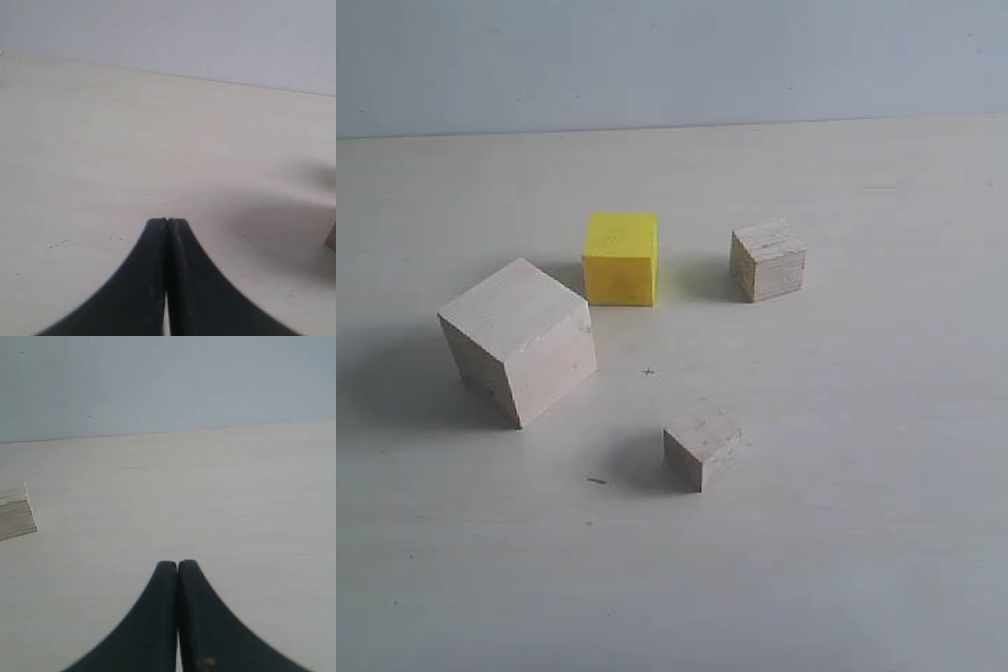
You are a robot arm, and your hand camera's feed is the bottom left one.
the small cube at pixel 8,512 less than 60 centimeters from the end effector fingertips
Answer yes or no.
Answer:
yes
